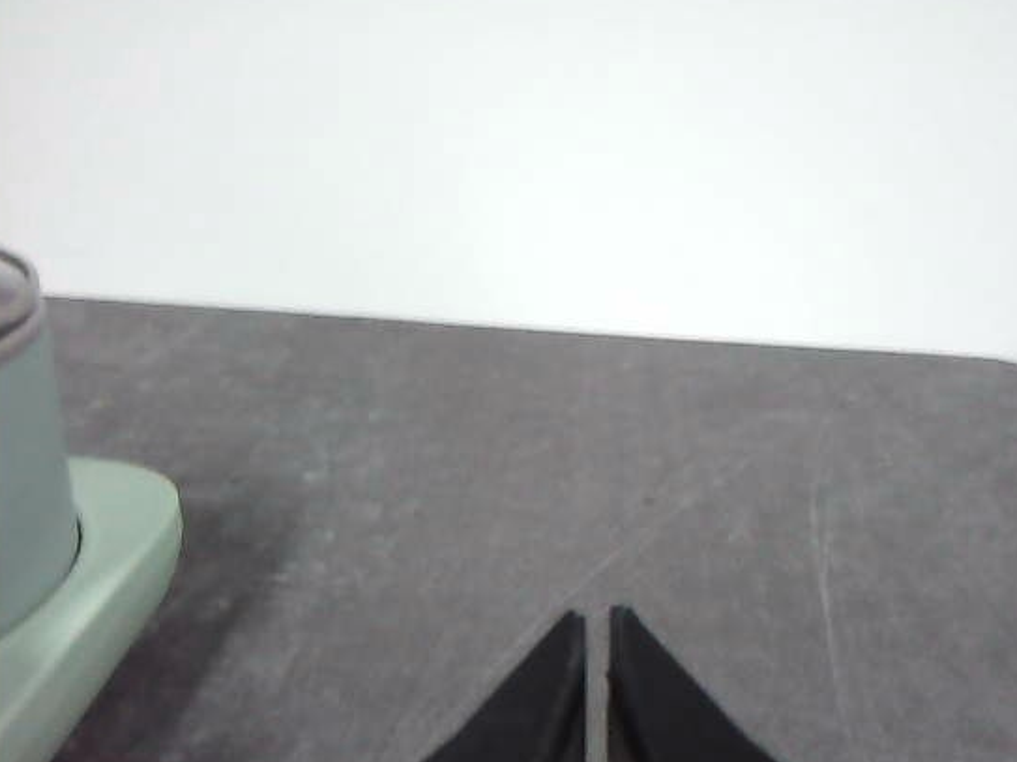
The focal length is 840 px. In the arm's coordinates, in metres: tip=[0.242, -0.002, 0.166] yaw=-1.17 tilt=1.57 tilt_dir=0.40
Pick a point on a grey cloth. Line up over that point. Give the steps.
Grey cloth: pixel (905, 558)
Where the gripper would land: below the image
Error right in the image: about 0.166 m
Error up in the image: about 0.282 m
Image right, in the arm's axes = (cos(yaw), sin(yaw)) = (cos(-1.17), sin(-1.17)) = (0.390, -0.921)
Image up, in the arm's axes = (-sin(yaw), cos(yaw)) = (0.921, 0.390)
Move = error right * image right + error up * image up = 0.166 * (0.390, -0.921) + 0.282 * (0.921, 0.390) = (0.324, -0.043) m
New position = tip + move = (0.242, -0.002) + (0.324, -0.043) = (0.566, -0.045) m
Distance to move = sqrt(0.324^2 + (-0.043)^2) = 0.327 m
Lined up to begin with (within 0.02 m)? 0.327 >= 0.02, so no
